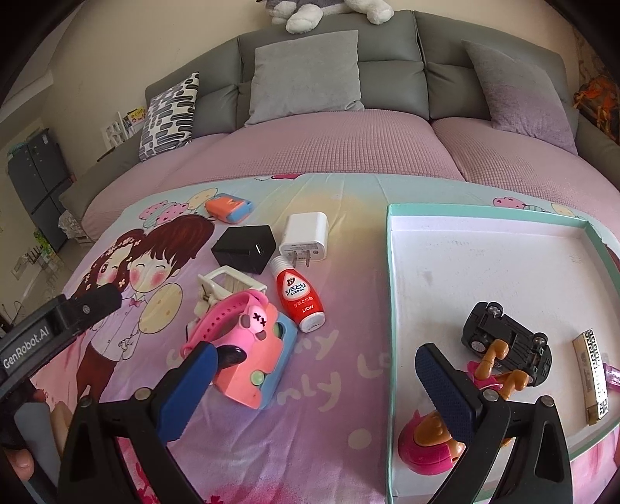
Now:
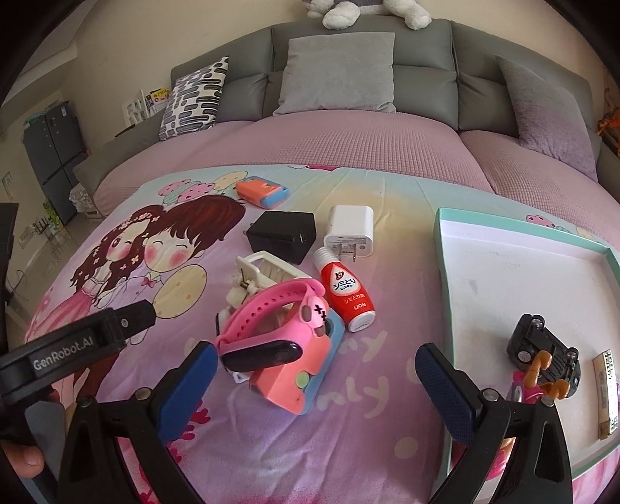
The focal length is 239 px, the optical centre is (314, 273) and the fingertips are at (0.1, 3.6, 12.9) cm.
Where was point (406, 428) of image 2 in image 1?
[359, 420]
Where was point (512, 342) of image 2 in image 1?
[465, 333]
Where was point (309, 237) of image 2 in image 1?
[268, 247]
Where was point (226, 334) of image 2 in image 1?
[190, 343]
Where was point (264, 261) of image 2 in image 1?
[226, 275]
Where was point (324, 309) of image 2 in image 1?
[263, 316]
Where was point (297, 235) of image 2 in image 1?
[253, 248]
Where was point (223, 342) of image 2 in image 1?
[186, 349]
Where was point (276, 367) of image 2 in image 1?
[230, 368]
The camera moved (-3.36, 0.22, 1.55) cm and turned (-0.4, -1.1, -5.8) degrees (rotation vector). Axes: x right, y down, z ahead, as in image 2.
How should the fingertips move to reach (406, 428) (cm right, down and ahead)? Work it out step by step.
In image 1: (359, 420)
Lens distortion: too large to triangulate
Depth by eye ~ 11.2 cm
Right of the camera ~ 5.5 cm
Down from the camera ~ 9.2 cm
Offset = (right, down, depth) - fingertips = (5.5, 9.2, 11.2) - (0.1, 3.6, 12.9) = (5.4, 5.6, -1.7) cm
If I closed now, would that point be between the fingertips? no
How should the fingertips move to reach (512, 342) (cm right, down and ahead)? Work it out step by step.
In image 1: (465, 333)
Lens distortion: too large to triangulate
Depth by eye ~ 11.0 cm
Right of the camera ~ 12.9 cm
Down from the camera ~ 4.5 cm
Offset = (right, down, depth) - fingertips = (12.9, 4.5, 11.0) - (0.1, 3.6, 12.9) = (12.8, 0.9, -1.9) cm
If I closed now, would that point be between the fingertips? no
